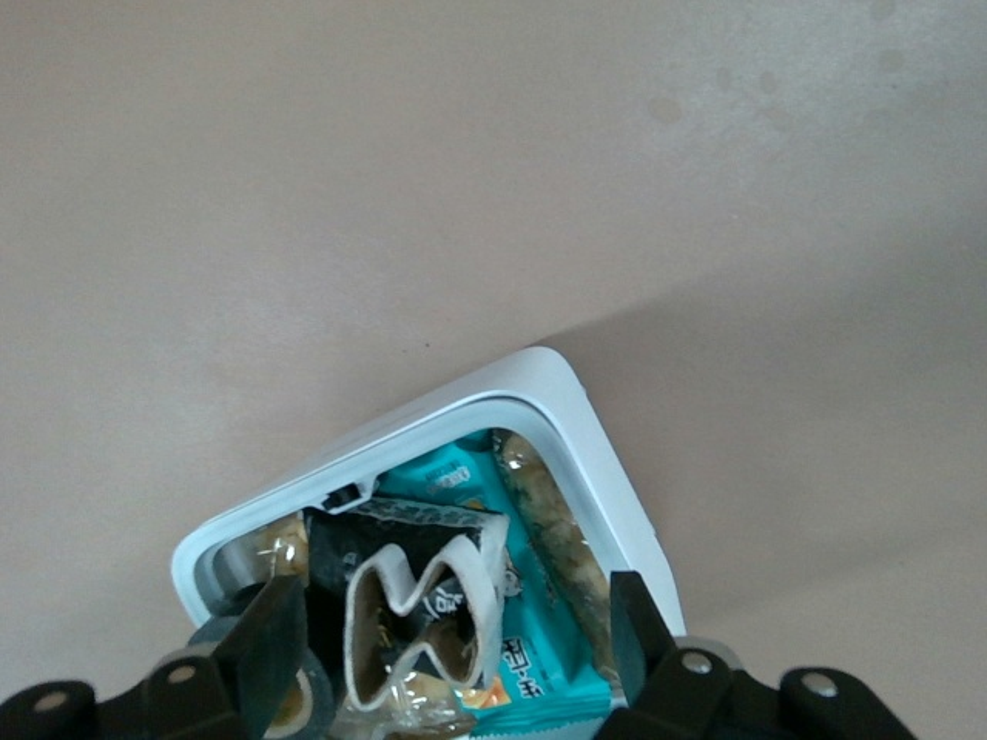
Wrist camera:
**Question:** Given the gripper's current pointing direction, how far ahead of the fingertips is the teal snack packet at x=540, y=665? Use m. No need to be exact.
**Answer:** 0.03 m

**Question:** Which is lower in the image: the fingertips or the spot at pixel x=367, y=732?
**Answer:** the spot at pixel x=367, y=732

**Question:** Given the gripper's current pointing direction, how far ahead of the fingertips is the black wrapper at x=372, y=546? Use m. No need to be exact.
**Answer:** 0.04 m

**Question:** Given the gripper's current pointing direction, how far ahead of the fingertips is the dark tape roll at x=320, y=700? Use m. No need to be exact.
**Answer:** 0.03 m

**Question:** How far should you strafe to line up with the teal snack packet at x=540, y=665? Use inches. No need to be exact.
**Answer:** 1 in to the right

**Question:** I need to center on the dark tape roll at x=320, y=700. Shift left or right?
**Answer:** left

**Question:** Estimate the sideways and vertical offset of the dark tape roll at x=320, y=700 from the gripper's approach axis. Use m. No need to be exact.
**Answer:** 0.05 m to the left, then 0.05 m down

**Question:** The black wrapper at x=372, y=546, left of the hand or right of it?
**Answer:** left

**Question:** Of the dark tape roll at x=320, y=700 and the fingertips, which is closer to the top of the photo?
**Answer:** the fingertips

